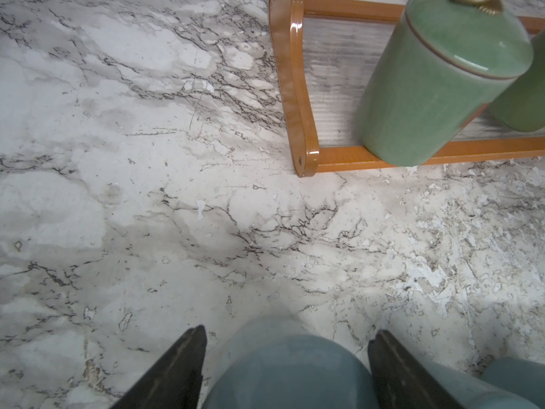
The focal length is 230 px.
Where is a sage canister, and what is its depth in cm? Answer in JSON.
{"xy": [457, 51], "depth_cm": 11.7}
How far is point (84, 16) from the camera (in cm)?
20.8
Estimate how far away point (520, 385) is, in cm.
15.6
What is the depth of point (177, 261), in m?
0.167
